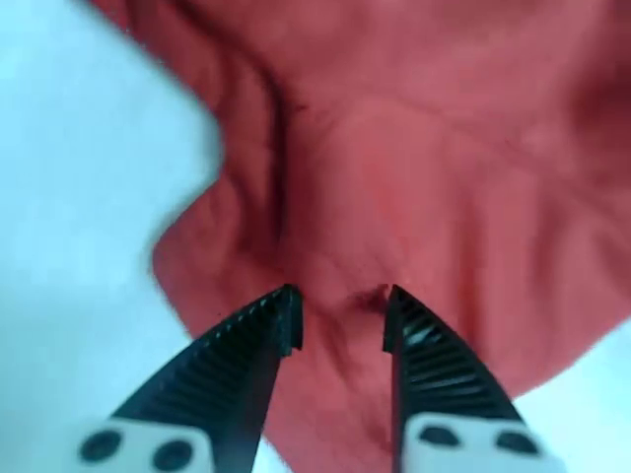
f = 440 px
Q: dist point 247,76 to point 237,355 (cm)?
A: Roughly 8.0 centimetres in a straight line.
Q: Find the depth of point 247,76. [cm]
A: Looks like 13.2 centimetres.
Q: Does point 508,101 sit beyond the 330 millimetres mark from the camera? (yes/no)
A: No
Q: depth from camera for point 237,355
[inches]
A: 4.0 inches from the camera.
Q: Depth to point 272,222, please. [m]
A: Roughly 0.139 metres.
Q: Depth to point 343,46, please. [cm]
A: I'd estimate 13.1 centimetres.
